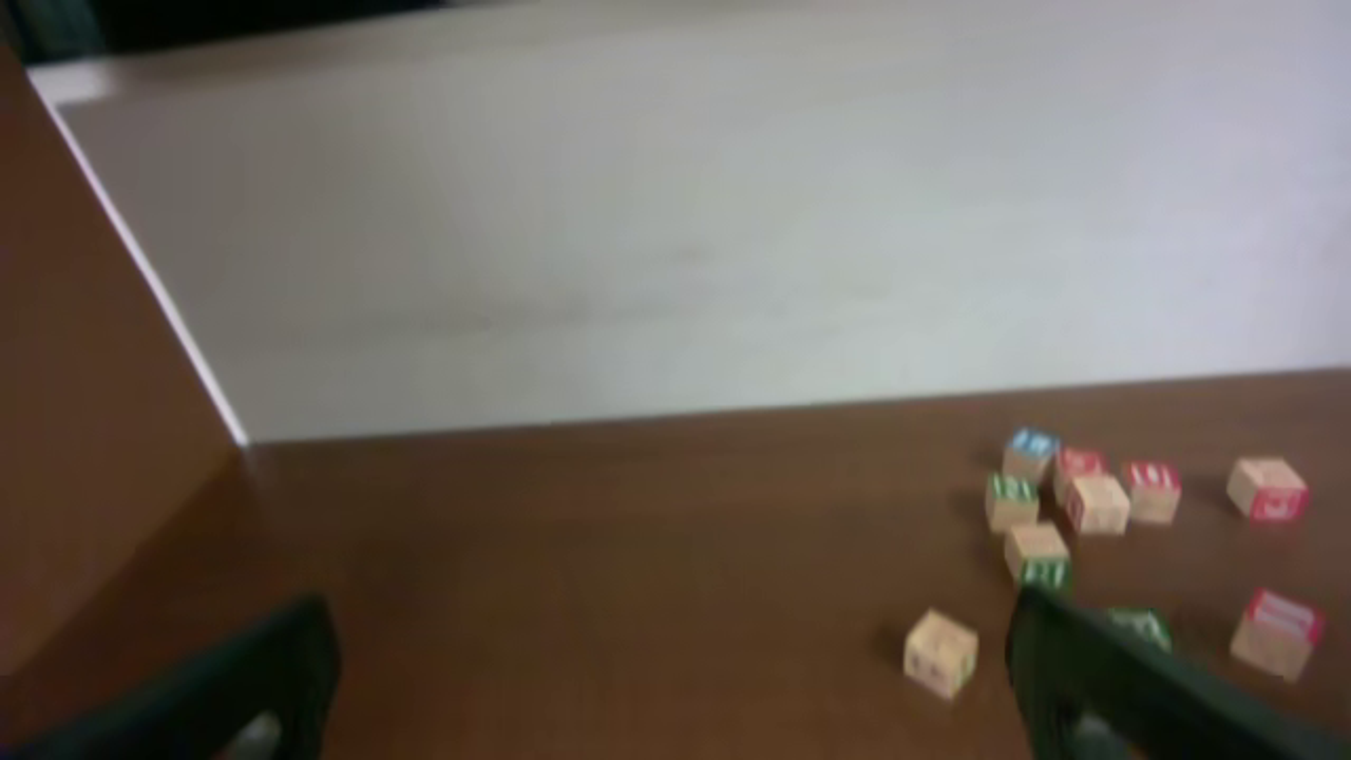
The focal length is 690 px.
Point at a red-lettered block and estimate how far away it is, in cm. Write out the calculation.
Pixel: (1269, 492)
Edges: (1267, 459), (1267, 520)
Span in the image = 520 - 459 = 61 px
Physical span ~ 4.4 cm
Depth = focal length * physical span / span in the image = 690 * 4.4 / 61 = 49.8 cm
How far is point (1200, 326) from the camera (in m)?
0.629
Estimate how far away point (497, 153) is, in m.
0.588
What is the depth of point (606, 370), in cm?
68.9
